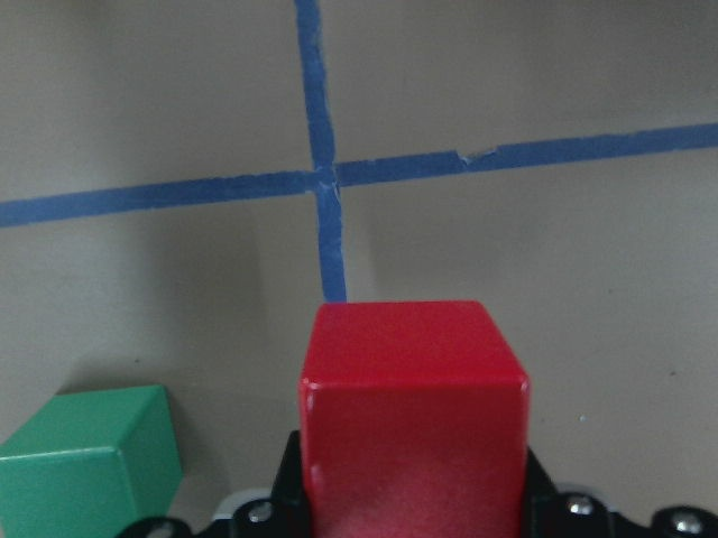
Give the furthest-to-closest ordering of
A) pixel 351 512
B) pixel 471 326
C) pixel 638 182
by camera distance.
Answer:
1. pixel 638 182
2. pixel 471 326
3. pixel 351 512

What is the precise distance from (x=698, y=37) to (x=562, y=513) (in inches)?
7.75

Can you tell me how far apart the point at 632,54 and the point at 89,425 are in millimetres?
257

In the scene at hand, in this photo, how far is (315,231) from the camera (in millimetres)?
217

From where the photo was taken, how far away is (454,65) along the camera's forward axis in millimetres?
203

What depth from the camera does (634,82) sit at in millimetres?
209

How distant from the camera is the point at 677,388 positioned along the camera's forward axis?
9.72 inches

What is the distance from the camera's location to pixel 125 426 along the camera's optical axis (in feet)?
0.64

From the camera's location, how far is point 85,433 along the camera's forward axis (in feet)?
0.63

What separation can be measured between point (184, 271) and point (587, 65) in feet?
0.60

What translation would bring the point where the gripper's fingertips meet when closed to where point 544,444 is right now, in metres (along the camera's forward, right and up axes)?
(0.090, 0.075, -0.027)

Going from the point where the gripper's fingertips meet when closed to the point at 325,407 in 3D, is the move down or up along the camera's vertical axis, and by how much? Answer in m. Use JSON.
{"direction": "up", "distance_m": 0.027}

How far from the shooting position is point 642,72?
208 mm

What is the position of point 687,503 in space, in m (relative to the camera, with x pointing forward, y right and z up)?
(0.265, 0.166, -0.121)

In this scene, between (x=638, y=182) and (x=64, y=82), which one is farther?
(x=638, y=182)

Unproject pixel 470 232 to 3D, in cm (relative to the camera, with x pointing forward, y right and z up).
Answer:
(22.1, 4.5, 1.5)

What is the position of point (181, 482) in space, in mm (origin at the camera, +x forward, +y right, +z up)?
(243, -86, -101)

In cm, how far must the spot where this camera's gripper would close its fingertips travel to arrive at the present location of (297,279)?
9.1

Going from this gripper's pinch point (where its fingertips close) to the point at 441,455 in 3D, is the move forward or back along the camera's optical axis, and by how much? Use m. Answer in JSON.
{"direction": "back", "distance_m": 0.041}

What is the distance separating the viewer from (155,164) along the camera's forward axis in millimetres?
206

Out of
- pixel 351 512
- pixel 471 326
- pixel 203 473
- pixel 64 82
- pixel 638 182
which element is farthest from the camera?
pixel 203 473

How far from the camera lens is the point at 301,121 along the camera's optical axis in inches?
8.07

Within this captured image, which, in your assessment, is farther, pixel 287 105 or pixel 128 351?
pixel 128 351

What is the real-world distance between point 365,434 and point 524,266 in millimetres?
134

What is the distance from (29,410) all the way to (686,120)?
1.013 feet

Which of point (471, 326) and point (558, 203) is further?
point (558, 203)

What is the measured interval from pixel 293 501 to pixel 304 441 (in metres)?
0.01
